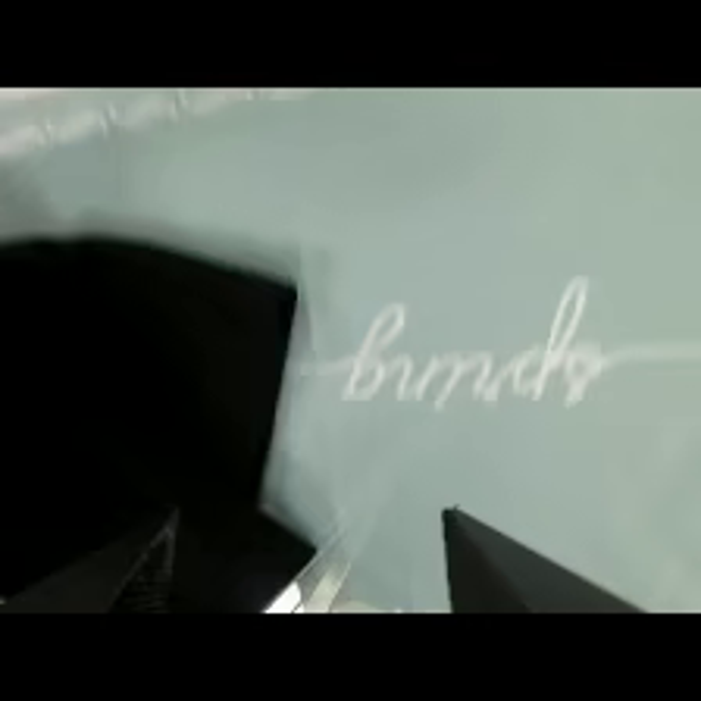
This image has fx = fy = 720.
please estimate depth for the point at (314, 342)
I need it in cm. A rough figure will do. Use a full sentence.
The distance between the lens and the point at (314, 342) is 30 cm.
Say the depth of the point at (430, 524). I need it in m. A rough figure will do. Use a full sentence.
The point at (430, 524) is at a depth of 0.30 m.
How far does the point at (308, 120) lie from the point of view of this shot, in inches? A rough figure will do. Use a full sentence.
The point at (308, 120) appears at a camera distance of 11 in.
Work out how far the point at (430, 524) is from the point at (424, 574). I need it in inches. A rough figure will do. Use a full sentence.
The distance separating the point at (430, 524) and the point at (424, 574) is roughly 1 in.
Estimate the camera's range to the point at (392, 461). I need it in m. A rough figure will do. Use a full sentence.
The point at (392, 461) lies at roughly 0.30 m from the camera.
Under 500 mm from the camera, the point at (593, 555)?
yes
